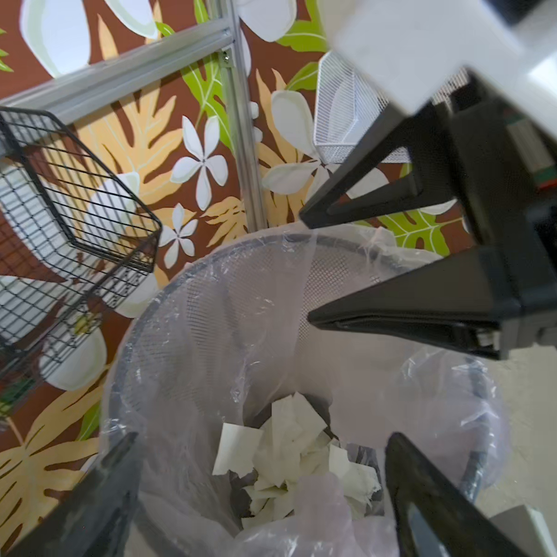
- Given the gripper's current pointing direction, how far ahead of the fingertips is the lined bin at (205,308)? Measure in mm. Tell me briefly.
- Approximately 187 millimeters.
- Given the wrist camera frame, should the end effector be moved up or down to point directly at the torn receipts at (295,458)? Answer in a sentence.
- The gripper should go down.
- Robot, how far forward along the gripper's pointing direction is the torn receipts at (295,458) from your fingertips? Measure in mm. Tell me briefly.
- About 175 millimeters.
- Which way is the lined bin at (205,308) from the gripper, left or right? Tell me briefly.
- Left, I think.
- Must the jaws be moved left so they line up with the torn receipts at (295,458)?
- No.
